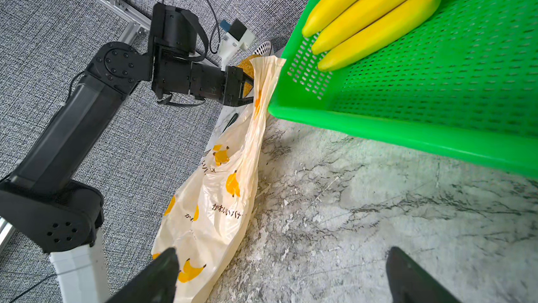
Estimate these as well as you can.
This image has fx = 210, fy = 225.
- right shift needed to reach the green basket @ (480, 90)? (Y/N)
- Y
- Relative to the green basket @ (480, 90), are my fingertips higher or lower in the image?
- lower
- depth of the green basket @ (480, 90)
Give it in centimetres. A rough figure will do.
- 20 centimeters
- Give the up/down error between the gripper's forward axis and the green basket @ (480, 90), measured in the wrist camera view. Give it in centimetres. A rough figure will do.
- 4 centimeters up
